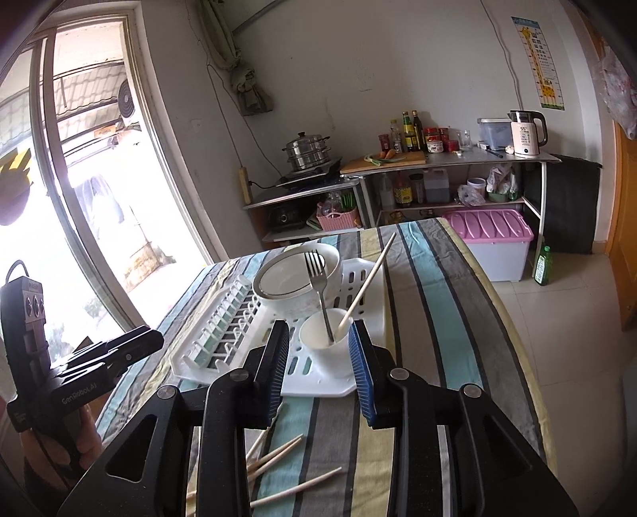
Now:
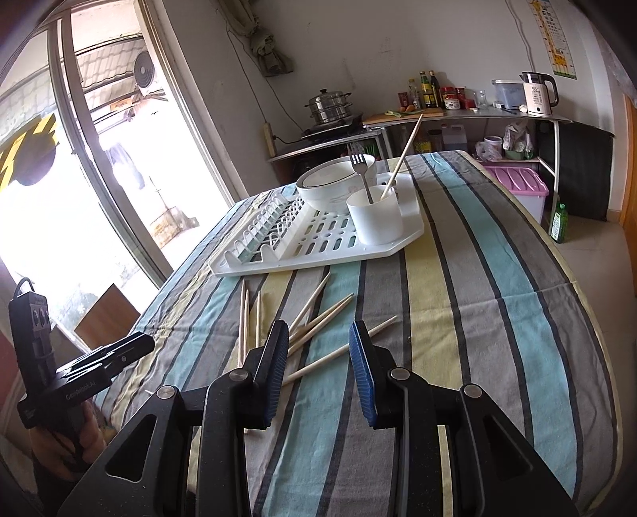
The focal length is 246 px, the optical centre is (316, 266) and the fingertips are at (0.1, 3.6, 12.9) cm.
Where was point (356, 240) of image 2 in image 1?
[311, 365]
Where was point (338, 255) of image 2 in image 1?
[291, 387]
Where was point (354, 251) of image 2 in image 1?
[308, 383]
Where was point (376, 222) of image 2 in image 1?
[330, 361]
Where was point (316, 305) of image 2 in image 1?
[268, 441]
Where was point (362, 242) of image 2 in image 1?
[317, 371]
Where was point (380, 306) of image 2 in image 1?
[328, 452]
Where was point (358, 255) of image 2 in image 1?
[310, 393]
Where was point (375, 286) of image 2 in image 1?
[326, 428]
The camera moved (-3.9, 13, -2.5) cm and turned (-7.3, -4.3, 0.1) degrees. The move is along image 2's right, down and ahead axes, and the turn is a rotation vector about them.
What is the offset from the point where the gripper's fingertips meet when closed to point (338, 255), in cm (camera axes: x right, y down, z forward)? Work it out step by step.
In image 1: (291, 387)
Lens distortion: too large to triangulate
Depth by eye ≈ 33.4 cm
Right of the camera = (x − centre x) × depth / focal length = (338 − 316) × 33.4 / 246 = 3.0 cm
Down from the camera = (y − centre y) × depth / focal length = (255 − 266) × 33.4 / 246 = -1.5 cm
Offset = (right, down, depth) − fingertips = (3.0, -1.5, 33.4) − (0.1, 3.6, 12.9) = (2.9, -5.1, 20.5) cm
Is that point where the fingertips would close? no
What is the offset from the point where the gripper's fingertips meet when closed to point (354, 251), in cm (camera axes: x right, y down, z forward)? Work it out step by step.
In image 1: (308, 383)
Lens distortion: too large to triangulate
Depth by eye ≈ 33.0 cm
Right of the camera = (x − centre x) × depth / focal length = (354 − 316) × 33.0 / 246 = 5.1 cm
Down from the camera = (y − centre y) × depth / focal length = (251 − 266) × 33.0 / 246 = -2.0 cm
Offset = (right, down, depth) − fingertips = (5.1, -2.0, 33.0) − (0.1, 3.6, 12.9) = (5.0, -5.6, 20.1) cm
Is that point where the fingertips would close? no
